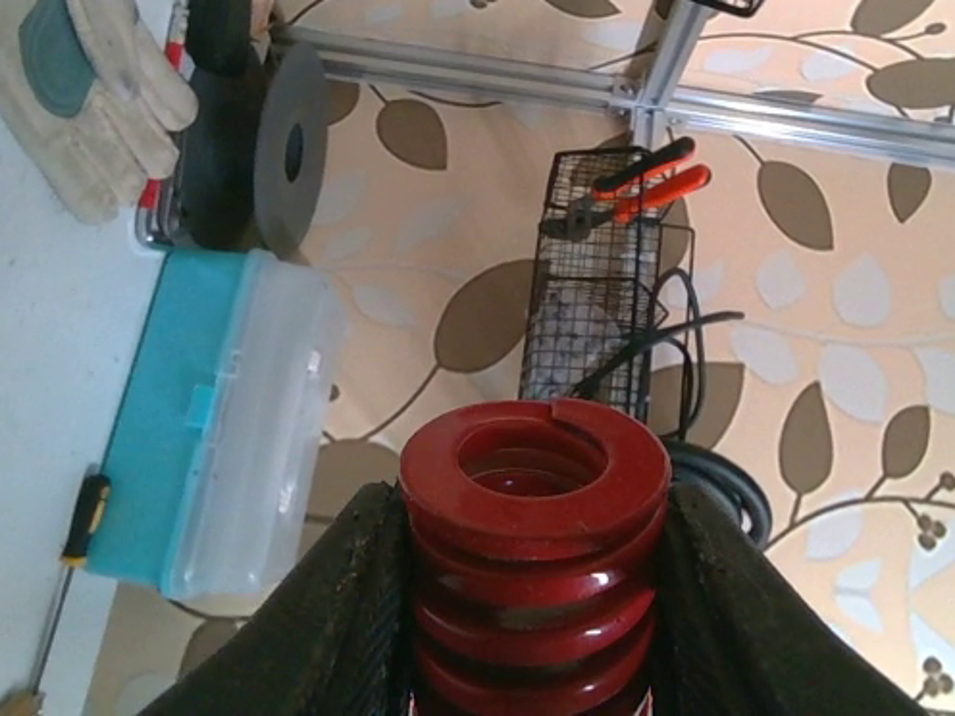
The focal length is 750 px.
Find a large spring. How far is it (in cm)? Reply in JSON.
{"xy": [530, 512], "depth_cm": 8.0}
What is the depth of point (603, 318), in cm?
69.9
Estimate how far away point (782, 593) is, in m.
0.063
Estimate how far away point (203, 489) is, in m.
0.551
